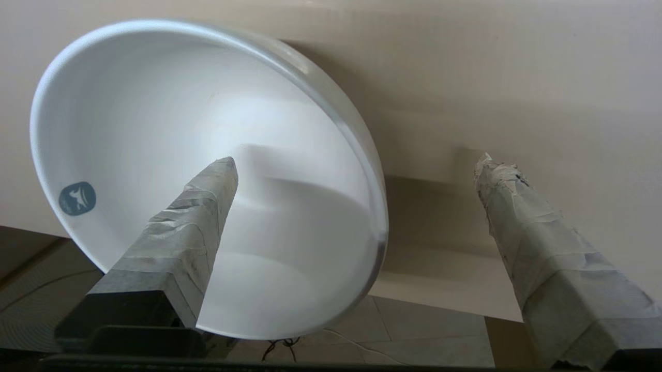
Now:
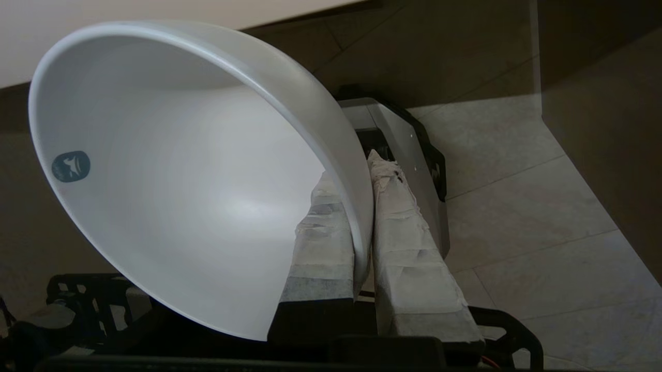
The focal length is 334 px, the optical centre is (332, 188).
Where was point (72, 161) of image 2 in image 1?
moved
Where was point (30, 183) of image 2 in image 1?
out of view
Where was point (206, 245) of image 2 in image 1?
out of view
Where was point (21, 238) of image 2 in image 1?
out of view
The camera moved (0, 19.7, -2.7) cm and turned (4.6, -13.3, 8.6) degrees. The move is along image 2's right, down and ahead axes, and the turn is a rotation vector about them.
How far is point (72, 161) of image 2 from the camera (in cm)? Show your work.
Match in image 1: it moved, so can't triangulate
Depth ≈ 15.9 cm
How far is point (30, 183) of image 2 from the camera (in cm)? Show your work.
Match in image 1: out of view, so can't triangulate
Depth ≈ 89.0 cm
